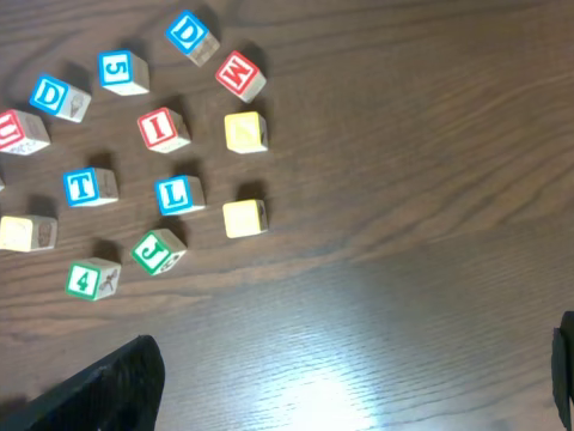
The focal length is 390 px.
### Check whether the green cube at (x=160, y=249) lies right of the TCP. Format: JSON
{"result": false}

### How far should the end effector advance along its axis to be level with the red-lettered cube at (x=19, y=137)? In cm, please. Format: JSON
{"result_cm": 27.7}

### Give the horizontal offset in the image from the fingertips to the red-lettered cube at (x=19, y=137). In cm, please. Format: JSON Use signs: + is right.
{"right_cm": -30.3}

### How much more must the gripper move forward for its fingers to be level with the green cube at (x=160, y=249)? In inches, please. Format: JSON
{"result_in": 9.1}

